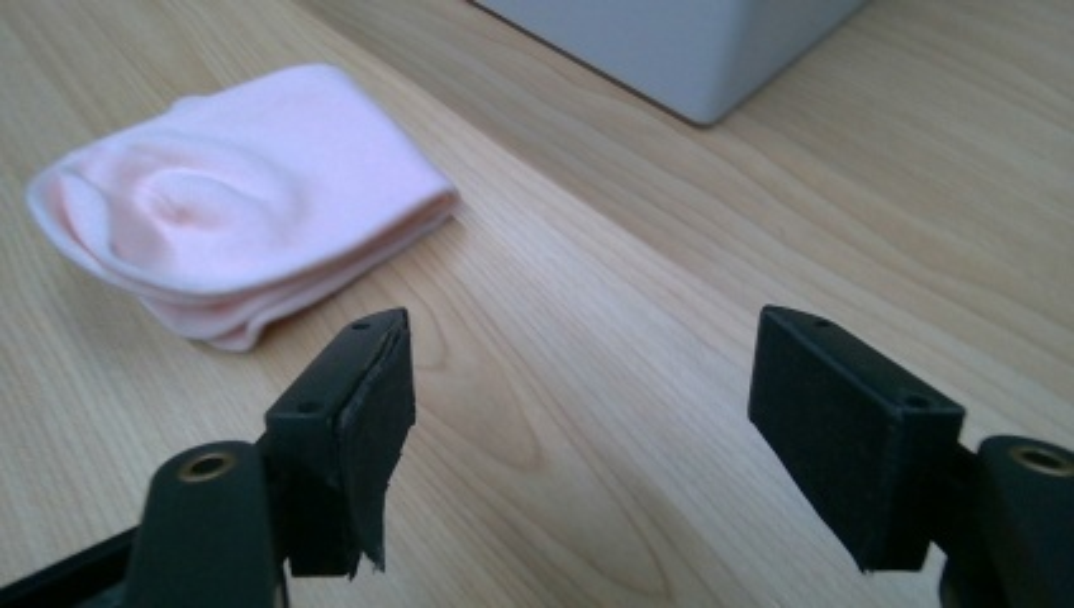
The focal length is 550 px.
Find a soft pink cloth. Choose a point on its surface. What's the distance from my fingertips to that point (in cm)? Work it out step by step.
Where the fingertips would meet: at (579, 346), depth ~ 11.2 cm
Soft pink cloth: at (229, 209), depth ~ 15.5 cm
Forward = object depth - fingertip depth = 15.5 - 11.2 = 4.3 cm
Right of the fingertips ~ -9.6 cm
Down from the fingertips ~ -3.6 cm
Total distance = sqrt(forward**2 + right**2 + down**2) = sqrt(4.3**2 + (-9.6)**2 + (-3.6)**2) = 11.1 cm
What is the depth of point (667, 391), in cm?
14.4
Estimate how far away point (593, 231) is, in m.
0.17
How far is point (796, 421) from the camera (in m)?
0.09
